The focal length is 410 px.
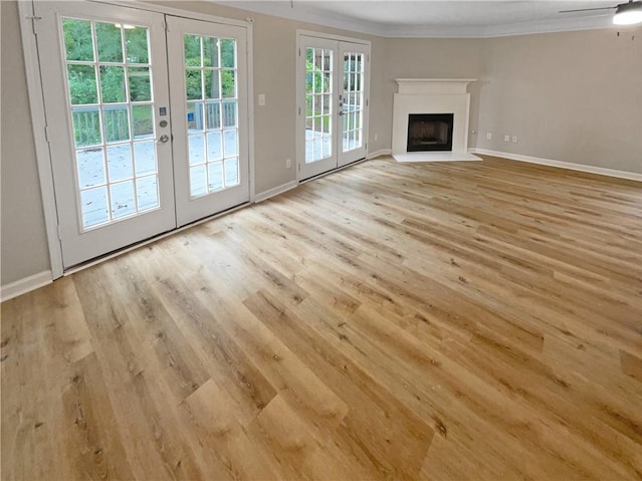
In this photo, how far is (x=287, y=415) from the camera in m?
1.94

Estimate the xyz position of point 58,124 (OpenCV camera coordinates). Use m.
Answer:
(-1.89, -0.84, 2.98)

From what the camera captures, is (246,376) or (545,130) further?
(545,130)

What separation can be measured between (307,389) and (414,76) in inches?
279

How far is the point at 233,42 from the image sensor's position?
4322mm

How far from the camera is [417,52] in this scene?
25.1ft

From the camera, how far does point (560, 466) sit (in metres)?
1.68

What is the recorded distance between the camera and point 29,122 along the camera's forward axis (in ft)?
9.25

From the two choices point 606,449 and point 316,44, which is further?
point 316,44

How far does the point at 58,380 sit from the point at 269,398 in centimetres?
111

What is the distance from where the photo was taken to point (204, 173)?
4377 millimetres

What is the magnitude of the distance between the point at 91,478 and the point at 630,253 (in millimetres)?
4384

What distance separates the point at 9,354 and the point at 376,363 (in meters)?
2.05

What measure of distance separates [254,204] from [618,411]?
3.99 metres

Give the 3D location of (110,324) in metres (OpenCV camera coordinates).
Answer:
(-1.33, 0.53, 2.61)

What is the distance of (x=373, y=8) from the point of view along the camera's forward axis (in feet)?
17.8

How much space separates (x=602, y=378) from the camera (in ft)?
7.21

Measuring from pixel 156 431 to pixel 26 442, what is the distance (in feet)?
1.73

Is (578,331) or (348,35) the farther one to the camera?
(348,35)

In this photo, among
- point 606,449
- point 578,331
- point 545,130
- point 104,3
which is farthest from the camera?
point 545,130

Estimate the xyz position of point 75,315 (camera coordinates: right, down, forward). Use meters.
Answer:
(-1.60, 0.49, 2.70)

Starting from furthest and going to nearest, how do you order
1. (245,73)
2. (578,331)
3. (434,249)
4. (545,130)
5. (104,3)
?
(545,130) > (245,73) > (434,249) > (104,3) > (578,331)

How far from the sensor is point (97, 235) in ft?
11.2
